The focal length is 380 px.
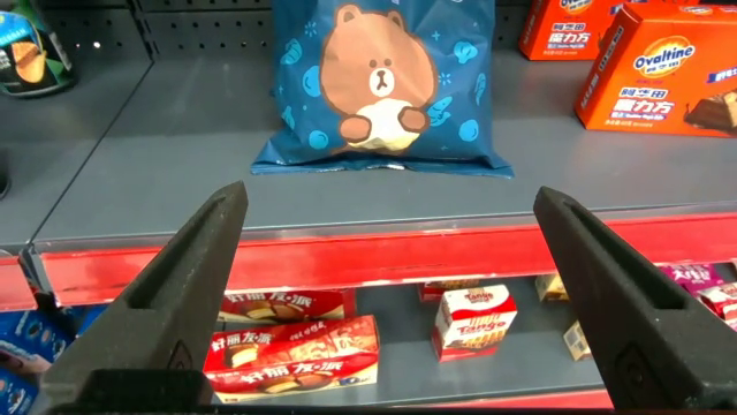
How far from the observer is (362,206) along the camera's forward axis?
27.3cm

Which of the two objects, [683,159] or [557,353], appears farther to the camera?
[557,353]

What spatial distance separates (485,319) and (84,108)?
1.728ft

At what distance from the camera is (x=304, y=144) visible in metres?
0.274

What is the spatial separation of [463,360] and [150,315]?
59.4cm

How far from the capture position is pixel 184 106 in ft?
1.223

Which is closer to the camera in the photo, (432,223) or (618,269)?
(618,269)

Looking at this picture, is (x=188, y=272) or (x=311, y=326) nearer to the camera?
(x=188, y=272)

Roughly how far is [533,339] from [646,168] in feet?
1.313

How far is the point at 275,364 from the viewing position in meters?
0.489

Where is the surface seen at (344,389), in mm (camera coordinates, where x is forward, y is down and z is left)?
(555, 271, 33)

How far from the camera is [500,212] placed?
0.269 metres

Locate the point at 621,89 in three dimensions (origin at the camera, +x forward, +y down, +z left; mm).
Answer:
(317, -97, -213)

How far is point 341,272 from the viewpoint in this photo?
0.268 m

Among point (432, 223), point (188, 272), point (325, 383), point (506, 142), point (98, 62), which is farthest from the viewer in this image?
point (325, 383)

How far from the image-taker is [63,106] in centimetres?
37.1

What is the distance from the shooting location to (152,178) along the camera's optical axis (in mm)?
298

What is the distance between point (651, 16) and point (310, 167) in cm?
28.1

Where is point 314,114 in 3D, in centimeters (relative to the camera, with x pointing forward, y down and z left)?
(26.3, -6.2, 3.6)

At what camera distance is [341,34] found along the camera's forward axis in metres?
0.243

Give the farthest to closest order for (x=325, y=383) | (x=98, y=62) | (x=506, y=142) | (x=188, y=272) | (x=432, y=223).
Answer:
(x=325, y=383), (x=98, y=62), (x=506, y=142), (x=432, y=223), (x=188, y=272)

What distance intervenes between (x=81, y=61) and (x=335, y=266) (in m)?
0.408

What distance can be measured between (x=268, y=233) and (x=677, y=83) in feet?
1.139
